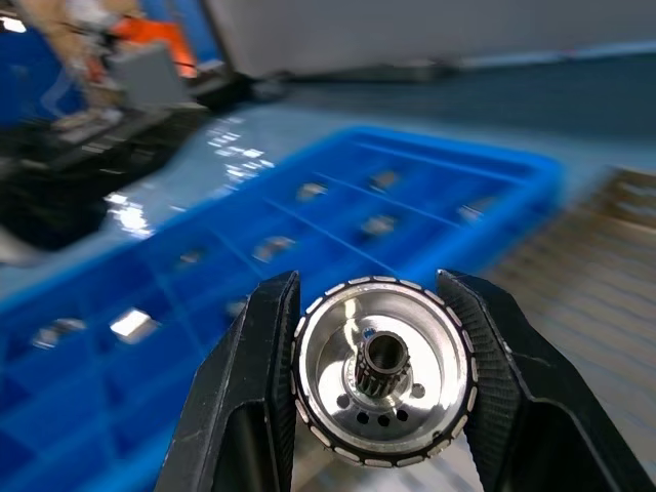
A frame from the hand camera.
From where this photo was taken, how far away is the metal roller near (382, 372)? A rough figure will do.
About 7 centimeters.
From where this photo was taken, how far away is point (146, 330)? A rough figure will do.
About 26 centimeters.
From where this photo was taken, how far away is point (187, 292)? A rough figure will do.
About 28 centimeters.
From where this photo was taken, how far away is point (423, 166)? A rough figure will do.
About 33 centimeters.
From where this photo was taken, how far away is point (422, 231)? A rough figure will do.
About 27 centimeters.
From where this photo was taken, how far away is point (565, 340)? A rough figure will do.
About 21 centimeters.
